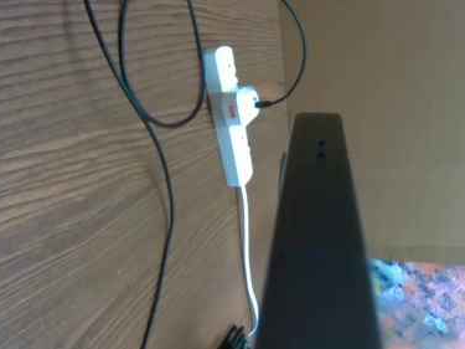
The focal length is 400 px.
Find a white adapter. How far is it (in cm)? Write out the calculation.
Location: (232, 98)
Opposite edges: (222, 46), (249, 177)
Span in pixels = √((249 − 222)² + (177 − 46)²) = 134 px
Real span ≈ 20.2 cm
Depth = focal length × real span ÷ span in pixels = 400 × 20.2 ÷ 134 = 60.3 cm
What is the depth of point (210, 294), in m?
0.605
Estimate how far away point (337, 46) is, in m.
0.849
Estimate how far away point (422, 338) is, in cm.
107.6
